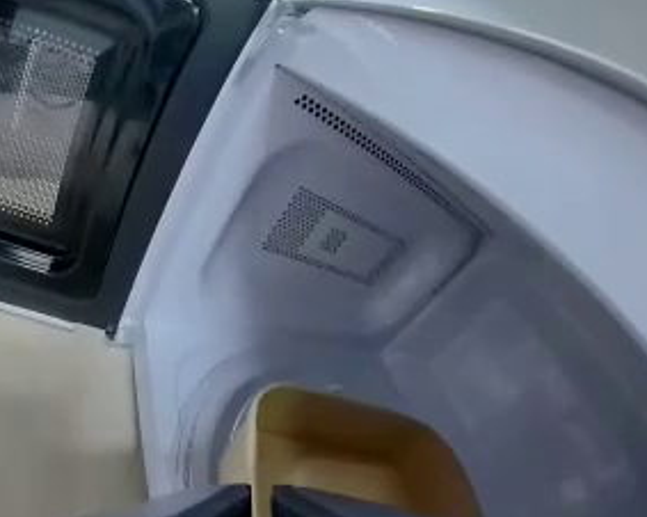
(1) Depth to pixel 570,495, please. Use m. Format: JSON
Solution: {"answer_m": 0.187}
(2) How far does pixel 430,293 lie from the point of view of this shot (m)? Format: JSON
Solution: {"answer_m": 0.349}
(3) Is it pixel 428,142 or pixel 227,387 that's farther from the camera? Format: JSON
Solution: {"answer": "pixel 227,387"}
